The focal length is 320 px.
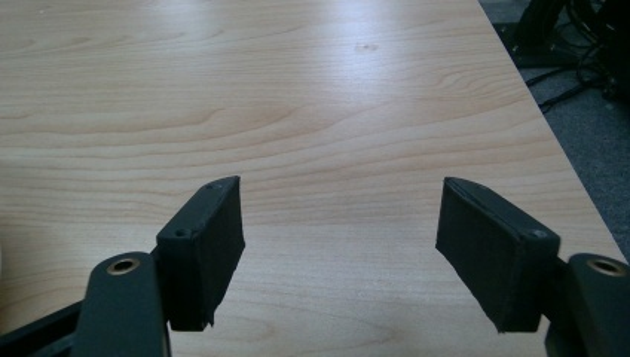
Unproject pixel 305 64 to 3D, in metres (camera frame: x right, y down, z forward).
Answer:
(-0.007, -0.082, 0.235)

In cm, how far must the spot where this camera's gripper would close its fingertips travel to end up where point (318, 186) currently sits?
6.0

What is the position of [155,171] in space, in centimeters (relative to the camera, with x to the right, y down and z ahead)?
(-9.1, -0.4, 18.5)

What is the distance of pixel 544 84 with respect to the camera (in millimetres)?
1152

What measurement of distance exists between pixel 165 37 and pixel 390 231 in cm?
24.3

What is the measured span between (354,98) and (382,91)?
20 millimetres

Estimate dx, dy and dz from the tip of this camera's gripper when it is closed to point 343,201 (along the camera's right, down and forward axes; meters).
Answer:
(0.006, 0.005, 0.053)

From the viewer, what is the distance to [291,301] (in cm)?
13.9

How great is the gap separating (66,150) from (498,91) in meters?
0.28

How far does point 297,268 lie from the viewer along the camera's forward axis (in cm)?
14.7

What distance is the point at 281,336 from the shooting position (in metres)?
0.13

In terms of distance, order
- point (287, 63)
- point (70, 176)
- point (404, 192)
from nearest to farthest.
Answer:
1. point (404, 192)
2. point (70, 176)
3. point (287, 63)

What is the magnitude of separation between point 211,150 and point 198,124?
2.6cm

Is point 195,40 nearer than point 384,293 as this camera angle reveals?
No

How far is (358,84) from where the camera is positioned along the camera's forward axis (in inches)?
8.61

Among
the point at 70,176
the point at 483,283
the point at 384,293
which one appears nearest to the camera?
the point at 483,283

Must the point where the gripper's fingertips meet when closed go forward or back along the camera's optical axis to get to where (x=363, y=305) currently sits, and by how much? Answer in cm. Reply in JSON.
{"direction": "forward", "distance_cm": 2.3}

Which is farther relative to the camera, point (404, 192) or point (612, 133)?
point (612, 133)

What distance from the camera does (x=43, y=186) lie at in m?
0.18

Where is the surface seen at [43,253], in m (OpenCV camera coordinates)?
(-0.134, 0.037, 0.159)

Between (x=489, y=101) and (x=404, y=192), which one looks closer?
(x=404, y=192)

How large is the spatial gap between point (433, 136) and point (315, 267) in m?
0.10

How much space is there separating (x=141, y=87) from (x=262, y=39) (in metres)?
0.10

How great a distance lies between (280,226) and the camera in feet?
0.52

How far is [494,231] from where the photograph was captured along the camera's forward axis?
7.4cm

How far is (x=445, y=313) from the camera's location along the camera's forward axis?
0.13 meters

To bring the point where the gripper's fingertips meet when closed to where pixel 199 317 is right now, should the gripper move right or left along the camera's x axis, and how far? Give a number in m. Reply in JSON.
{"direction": "left", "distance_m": 0.034}
